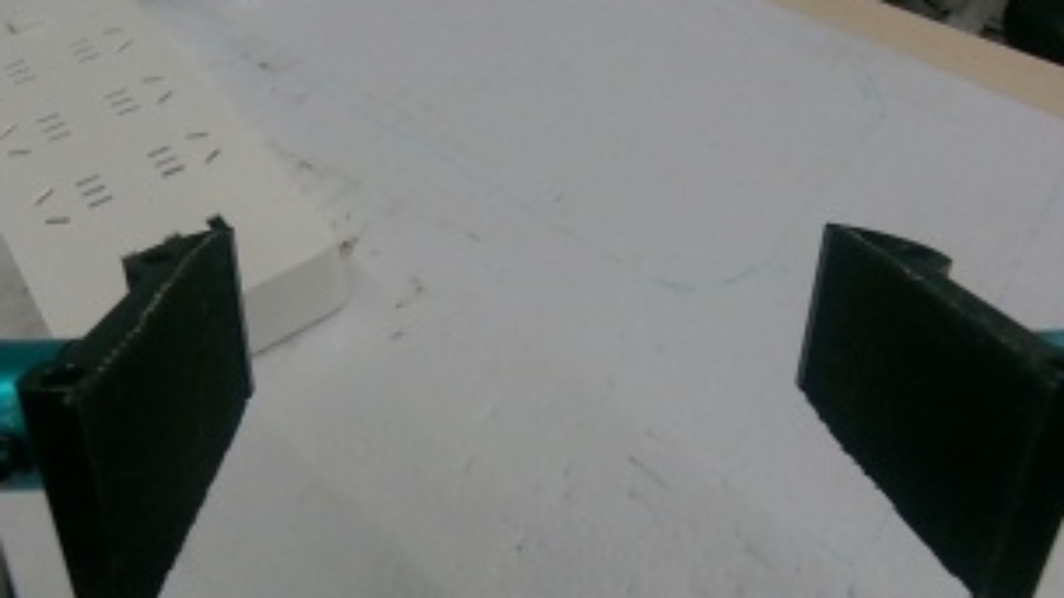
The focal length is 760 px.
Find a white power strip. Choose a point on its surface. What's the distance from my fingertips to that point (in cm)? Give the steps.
Where the fingertips would meet: pixel (524, 358), depth ≈ 11.2 cm
White power strip: pixel (113, 152), depth ≈ 26.1 cm
Forward = object depth − fingertip depth = 26.1 − 11.2 = 14.9 cm
Right of the fingertips ≈ -12.9 cm
Down from the fingertips ≈ -6.2 cm
Distance = √(forward² + right² + down²) = √(14.9² + (-12.9)² + (-6.2)²) = 20.7 cm
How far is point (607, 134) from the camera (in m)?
0.315
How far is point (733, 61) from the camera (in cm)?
35.0
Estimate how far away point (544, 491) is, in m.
0.214
